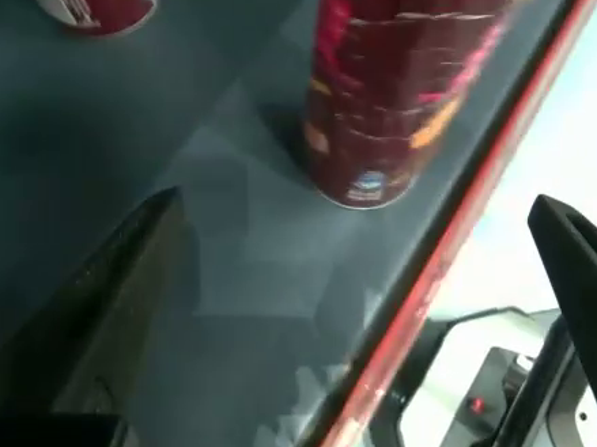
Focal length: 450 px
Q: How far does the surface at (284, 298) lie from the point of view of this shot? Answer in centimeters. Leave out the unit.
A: 22.2
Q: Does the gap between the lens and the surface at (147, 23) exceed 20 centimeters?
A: yes
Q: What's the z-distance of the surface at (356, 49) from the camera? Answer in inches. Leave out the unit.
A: 5.0
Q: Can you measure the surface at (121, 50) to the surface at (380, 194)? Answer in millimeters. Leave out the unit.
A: 165
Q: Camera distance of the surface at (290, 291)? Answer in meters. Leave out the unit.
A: 0.224
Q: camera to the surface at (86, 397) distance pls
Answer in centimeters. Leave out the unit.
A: 7.7
